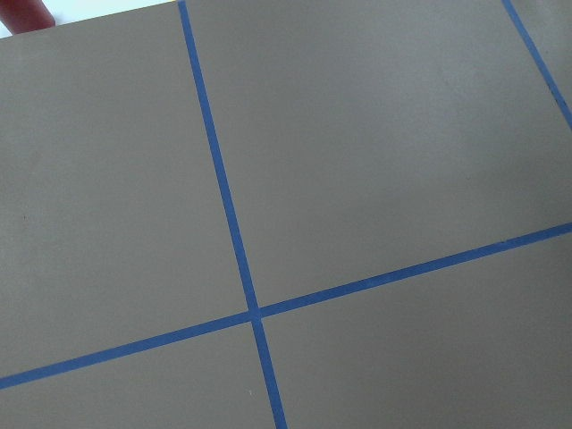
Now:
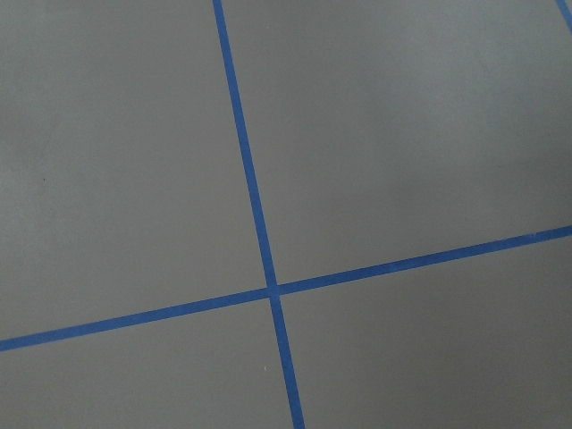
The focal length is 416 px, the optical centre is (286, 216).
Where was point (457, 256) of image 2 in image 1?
[432, 268]
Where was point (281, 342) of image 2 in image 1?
[264, 365]
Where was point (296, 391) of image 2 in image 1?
[282, 413]
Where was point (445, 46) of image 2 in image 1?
[408, 66]
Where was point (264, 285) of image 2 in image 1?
[246, 309]
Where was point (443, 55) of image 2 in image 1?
[407, 75]
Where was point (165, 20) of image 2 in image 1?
[138, 56]
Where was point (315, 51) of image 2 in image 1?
[284, 78]
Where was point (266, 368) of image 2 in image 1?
[252, 392]
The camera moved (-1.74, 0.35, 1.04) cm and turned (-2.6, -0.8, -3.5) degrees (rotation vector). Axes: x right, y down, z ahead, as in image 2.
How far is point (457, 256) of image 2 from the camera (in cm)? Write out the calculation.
Same point in image 1: (432, 268)
Lens distortion: small
Without the rotation = (432, 268) rotated by (2.6, 0.8, 3.5) degrees = (435, 258)
Shift in x = 435 - 457 = -22 px
Pixels from centre = 435 - 286 = 149 px
Depth = (focal length * move right - pixels from centre * move ahead) / shift = (416 * (-1.74) - 149 * 1.04) / (-22) = (-723.84 - 154.96) / (-22) = -878.8 / (-22) = 39.9 cm
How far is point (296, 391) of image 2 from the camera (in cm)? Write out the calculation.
Same point in image 1: (282, 413)
Lens distortion: small
Without the rotation = (282, 413) rotated by (2.6, 0.8, 3.5) degrees = (277, 390)
Shift in x = 277 - 296 = -19 px
Pixels from centre = 277 - 286 = -9 px
Depth = (focal length * move right - pixels from centre * move ahead) / shift = (416 * (-1.74) - (-9) * 1.04) / (-19) = (-723.84 - (-9.36)) / (-19) = -714.48 / (-19) = 37.6 cm
